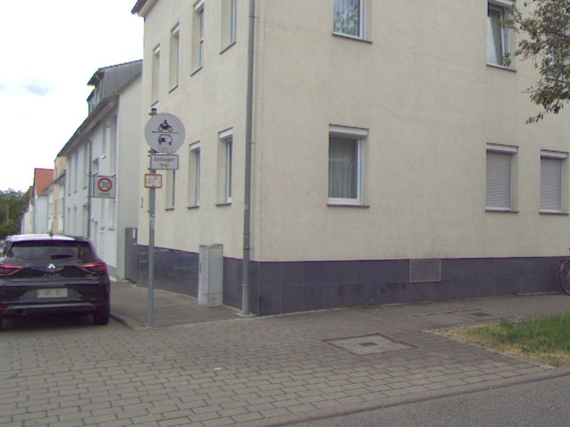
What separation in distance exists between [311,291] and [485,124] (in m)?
5.09

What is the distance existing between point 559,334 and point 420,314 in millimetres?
2250

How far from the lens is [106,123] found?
23034 mm

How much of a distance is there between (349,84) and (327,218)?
2335 millimetres

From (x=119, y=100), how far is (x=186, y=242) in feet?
33.1

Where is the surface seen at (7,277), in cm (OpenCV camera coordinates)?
(-393, 88, 864)

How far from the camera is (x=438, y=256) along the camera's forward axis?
1109cm

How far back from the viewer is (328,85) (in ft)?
32.8

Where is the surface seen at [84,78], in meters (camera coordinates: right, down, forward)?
(-9.13, -5.93, 27.52)

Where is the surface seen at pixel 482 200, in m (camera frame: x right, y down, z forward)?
(4.17, -0.27, 11.83)

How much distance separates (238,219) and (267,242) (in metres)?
0.87

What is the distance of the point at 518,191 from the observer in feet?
39.5

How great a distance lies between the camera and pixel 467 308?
31.3 feet

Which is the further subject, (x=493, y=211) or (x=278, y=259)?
(x=493, y=211)

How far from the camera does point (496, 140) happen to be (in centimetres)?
1177

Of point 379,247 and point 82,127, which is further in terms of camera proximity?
point 82,127

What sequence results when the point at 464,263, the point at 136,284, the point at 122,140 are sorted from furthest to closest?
the point at 122,140 → the point at 136,284 → the point at 464,263

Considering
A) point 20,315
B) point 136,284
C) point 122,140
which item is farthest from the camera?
point 122,140

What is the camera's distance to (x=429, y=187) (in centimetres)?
1094

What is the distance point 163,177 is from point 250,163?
5852mm

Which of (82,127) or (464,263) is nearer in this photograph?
(464,263)

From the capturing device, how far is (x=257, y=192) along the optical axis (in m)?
9.42

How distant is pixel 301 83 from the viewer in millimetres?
9803
